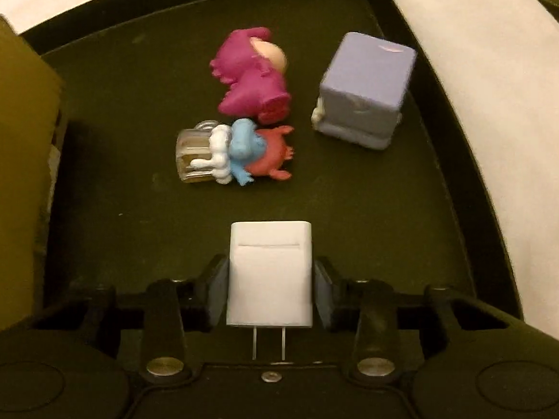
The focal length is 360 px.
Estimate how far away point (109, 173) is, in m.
0.192
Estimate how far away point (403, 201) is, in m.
0.159
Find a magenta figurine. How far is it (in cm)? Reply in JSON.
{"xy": [252, 79], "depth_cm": 17.5}
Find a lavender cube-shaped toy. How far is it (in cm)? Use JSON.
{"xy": [362, 90], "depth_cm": 14.7}
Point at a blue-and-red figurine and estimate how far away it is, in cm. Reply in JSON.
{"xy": [237, 150], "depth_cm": 16.4}
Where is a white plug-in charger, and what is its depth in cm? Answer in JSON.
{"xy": [270, 272], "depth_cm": 12.4}
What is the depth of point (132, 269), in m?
0.161
